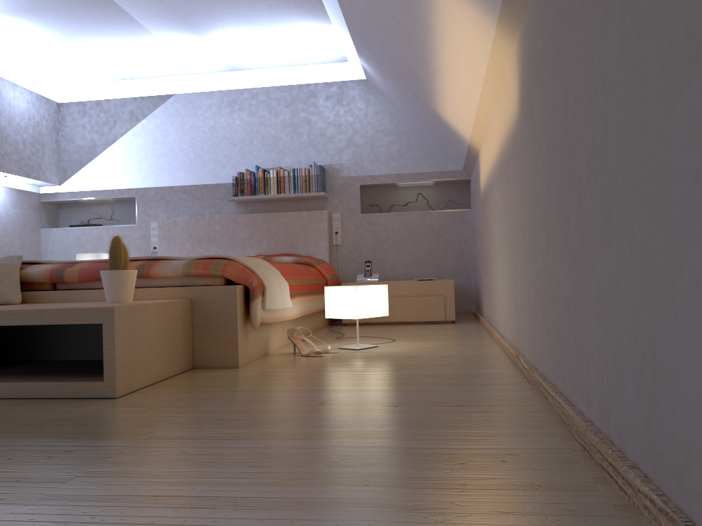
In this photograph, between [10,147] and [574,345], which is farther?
[10,147]

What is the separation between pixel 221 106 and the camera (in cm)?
584

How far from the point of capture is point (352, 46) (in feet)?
16.1

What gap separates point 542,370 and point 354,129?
161 inches

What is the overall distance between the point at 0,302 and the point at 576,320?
237 cm

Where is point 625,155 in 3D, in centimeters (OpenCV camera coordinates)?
(46, -18, 102)

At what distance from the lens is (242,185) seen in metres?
5.59

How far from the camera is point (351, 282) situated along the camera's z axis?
202 inches

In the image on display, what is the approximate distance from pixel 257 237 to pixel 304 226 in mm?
460

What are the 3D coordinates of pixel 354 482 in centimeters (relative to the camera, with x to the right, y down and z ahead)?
(1, 41, 113)

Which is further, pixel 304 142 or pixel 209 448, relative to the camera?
pixel 304 142

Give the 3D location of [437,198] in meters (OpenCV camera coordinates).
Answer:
(0.83, -0.61, 5.83)

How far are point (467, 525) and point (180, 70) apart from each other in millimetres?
5611

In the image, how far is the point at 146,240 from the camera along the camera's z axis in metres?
5.92

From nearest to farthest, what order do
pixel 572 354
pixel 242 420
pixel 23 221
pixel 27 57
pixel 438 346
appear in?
pixel 572 354 < pixel 242 420 < pixel 438 346 < pixel 27 57 < pixel 23 221

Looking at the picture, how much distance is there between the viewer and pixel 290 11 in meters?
4.56

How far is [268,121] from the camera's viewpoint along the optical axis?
577 cm

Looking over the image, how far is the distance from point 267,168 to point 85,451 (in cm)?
456

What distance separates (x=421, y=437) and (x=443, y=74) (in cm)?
253

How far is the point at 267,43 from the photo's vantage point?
203 inches

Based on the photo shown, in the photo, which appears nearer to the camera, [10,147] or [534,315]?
[534,315]

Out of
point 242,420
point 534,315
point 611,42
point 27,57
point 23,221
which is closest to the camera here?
point 611,42

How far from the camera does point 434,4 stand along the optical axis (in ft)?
8.63
